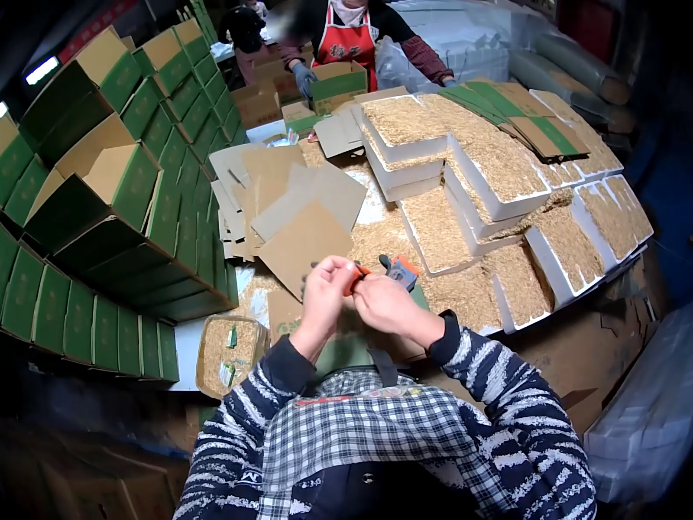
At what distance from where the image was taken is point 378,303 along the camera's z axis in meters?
0.40

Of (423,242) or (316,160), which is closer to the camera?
(423,242)

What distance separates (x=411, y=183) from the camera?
0.76 metres

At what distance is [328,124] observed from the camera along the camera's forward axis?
0.91m

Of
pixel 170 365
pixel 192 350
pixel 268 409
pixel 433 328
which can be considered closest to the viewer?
pixel 268 409

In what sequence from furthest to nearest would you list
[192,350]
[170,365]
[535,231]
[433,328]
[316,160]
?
[316,160] → [192,350] → [170,365] → [535,231] → [433,328]

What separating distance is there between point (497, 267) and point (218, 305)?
80.5 centimetres

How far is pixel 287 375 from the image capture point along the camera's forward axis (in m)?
0.35

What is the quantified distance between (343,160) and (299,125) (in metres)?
0.33

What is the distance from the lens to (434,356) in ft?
1.26

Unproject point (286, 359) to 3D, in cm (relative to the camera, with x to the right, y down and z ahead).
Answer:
(-8.5, 14.1, 35.4)

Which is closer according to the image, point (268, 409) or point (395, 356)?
point (268, 409)

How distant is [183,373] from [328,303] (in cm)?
66.2

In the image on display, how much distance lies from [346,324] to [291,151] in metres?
0.62

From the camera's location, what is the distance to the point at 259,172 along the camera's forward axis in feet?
2.39

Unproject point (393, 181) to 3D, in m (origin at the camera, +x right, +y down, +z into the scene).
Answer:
(0.134, -0.219, 0.715)

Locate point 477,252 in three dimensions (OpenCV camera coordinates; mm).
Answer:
(364, -20, 671)

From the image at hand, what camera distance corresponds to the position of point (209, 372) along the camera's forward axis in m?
0.63

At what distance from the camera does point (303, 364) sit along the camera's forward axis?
0.36 meters

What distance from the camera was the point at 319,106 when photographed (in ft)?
3.34

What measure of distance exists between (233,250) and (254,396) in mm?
493

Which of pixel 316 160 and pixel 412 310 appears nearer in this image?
pixel 412 310

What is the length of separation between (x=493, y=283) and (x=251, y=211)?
70.0cm
